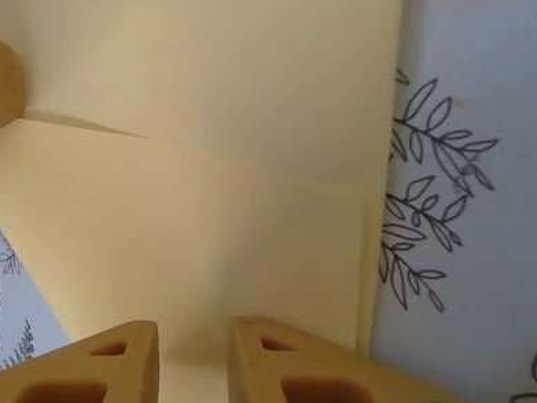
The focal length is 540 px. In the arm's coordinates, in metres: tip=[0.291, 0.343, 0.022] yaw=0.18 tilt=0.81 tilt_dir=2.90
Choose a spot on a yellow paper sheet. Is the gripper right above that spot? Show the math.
Yellow paper sheet: at (127, 226)
Going straight down, the gripper lands at: (215, 334)
Gap right in the image ≈ -0.021 m
Gap up in the image ≈ 0.016 m
Image right, in the arm's axes = (cos(yaw), sin(yaw)) = (cos(0.18), sin(0.18)) = (0.984, 0.179)
Image up, in the arm's axes = (-sin(yaw), cos(yaw)) = (-0.179, 0.984)
Move = gap right × image right + gap up × image up = -0.021 × (0.984, 0.179) + 0.016 × (-0.179, 0.984) = (-0.024, 0.012) m
Goal = tip + move = (0.291, 0.343) + (-0.024, 0.012) = (0.267, 0.355) m
Length of the move = √((-0.024)² + 0.012²) = 0.027 m
Lined up (within 0.02 m)? 0.027 ≥ 0.02, so no
